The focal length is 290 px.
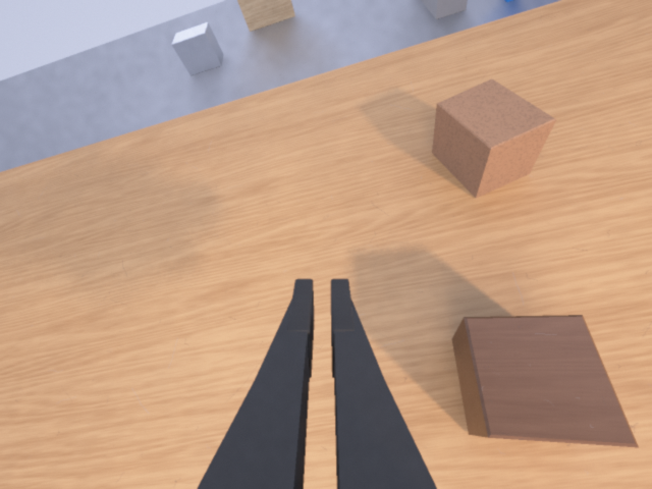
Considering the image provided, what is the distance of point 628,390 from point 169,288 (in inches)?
11.82

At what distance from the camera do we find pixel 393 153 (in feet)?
0.866

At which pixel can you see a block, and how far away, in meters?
(537, 381), 0.116 meters

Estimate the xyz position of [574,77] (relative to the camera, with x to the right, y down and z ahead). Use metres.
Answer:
(0.226, -0.152, 0.261)

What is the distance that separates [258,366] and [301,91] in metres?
0.319

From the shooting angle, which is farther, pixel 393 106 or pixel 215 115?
pixel 215 115

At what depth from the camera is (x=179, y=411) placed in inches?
7.35

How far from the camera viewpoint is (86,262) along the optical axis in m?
0.283

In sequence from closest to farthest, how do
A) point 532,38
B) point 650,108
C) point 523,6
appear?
point 650,108, point 532,38, point 523,6

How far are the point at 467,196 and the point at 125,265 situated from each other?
0.305m

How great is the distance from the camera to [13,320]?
0.867ft

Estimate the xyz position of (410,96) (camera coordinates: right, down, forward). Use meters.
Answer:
(0.089, -0.156, 0.302)

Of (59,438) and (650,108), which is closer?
(59,438)

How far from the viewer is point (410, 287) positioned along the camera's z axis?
19.4 centimetres

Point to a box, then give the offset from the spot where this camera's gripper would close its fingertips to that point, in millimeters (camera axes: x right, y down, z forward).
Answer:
(489,137), offset (106, -89, 78)

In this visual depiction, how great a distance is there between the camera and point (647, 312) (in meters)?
0.156

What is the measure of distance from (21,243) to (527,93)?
55.1 centimetres

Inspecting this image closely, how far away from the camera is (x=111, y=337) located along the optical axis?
229 millimetres

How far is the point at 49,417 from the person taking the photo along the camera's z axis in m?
0.206
